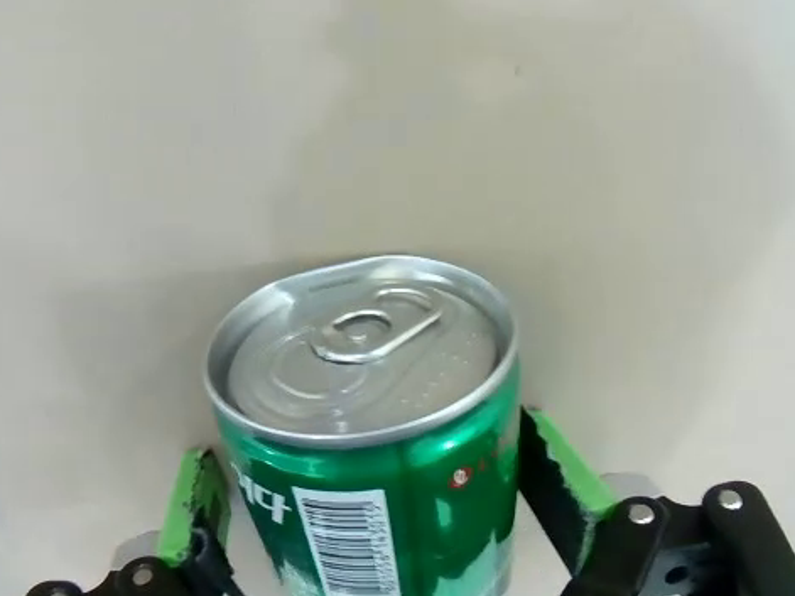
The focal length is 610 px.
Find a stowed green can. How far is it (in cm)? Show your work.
Position in the image: (365, 375)
Endpoints: (234, 467), (515, 443)
Size in the image = sqrt((515 - 234)^2 + (467 - 443)^2) = 282 px
Real size: about 5.2 cm
Distance from the camera = focal length * real size / size in the image = 610 * 5.2 / 282 = 11.2 cm
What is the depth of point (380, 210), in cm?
11.3
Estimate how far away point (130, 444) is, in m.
0.145
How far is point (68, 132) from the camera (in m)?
0.107
